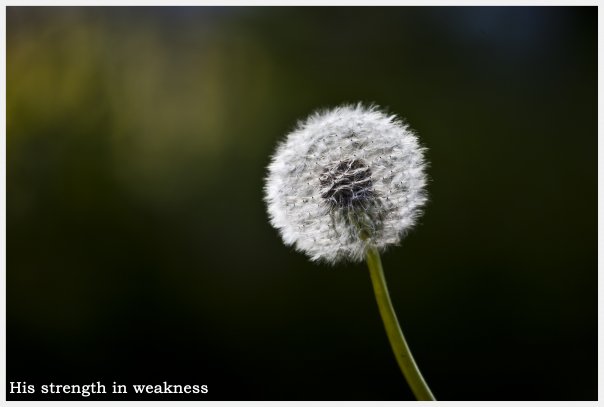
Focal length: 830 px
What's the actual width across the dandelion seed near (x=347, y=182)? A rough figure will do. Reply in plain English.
The true width of the dandelion seed near (x=347, y=182) is 4 cm.
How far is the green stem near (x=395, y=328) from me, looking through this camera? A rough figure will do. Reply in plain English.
From the viewpoint of this photo, the green stem near (x=395, y=328) is 19 cm away.
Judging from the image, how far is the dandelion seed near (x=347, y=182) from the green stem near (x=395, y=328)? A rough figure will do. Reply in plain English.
The green stem near (x=395, y=328) lies at a distance from the dandelion seed near (x=347, y=182) of about 6 cm.
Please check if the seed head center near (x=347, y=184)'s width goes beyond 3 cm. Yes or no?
no
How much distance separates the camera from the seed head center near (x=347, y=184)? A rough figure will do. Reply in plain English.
As far as I can tell, the seed head center near (x=347, y=184) is 23 cm from the camera.
